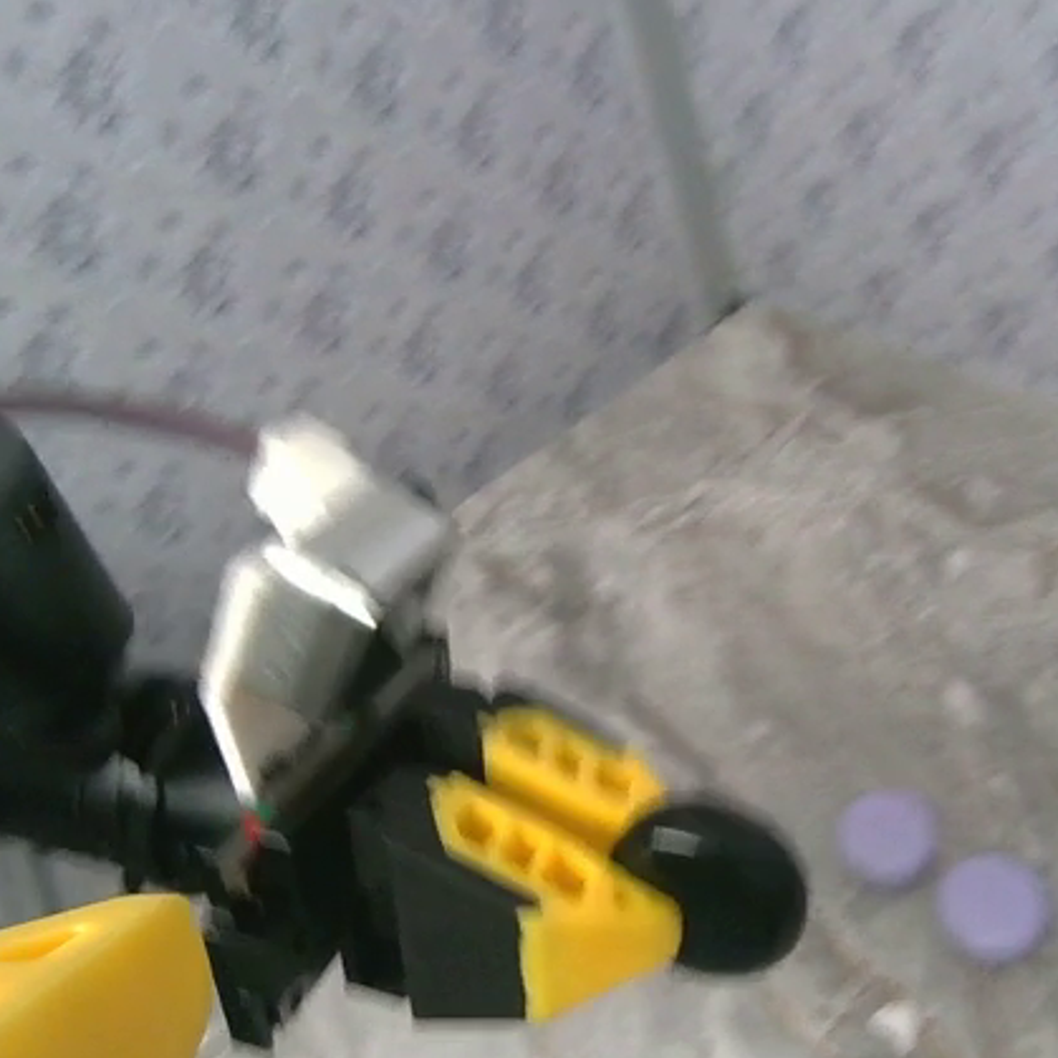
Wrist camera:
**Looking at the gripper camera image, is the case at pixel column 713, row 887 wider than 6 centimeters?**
No

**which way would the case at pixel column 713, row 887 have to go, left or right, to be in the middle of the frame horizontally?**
Left

